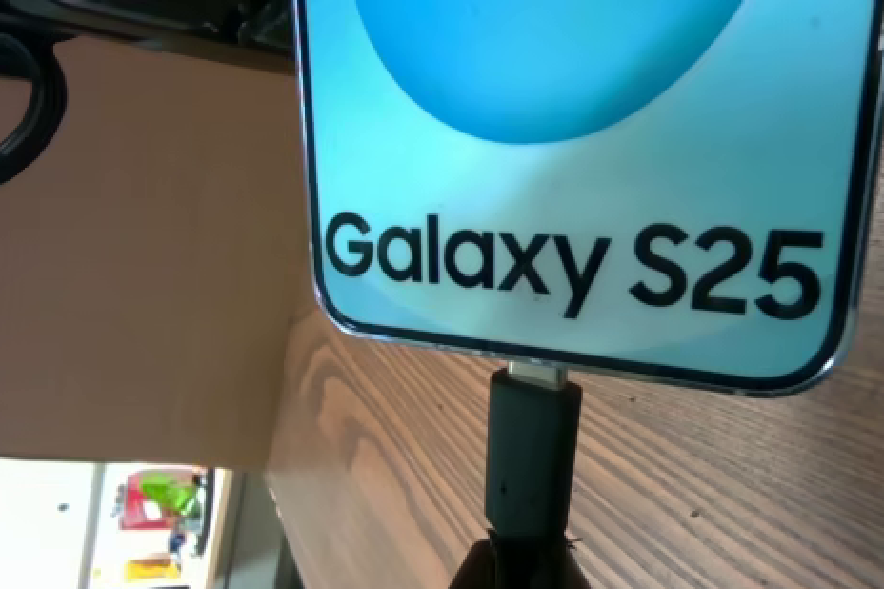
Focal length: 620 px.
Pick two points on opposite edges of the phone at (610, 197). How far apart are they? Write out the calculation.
Actual size ~ 6.8 cm
Endpoints: (309, 197), (869, 197)
Apparent size = 869 - 309 = 560 px
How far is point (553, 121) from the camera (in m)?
0.07
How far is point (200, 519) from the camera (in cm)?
183.7
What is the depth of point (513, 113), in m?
0.07
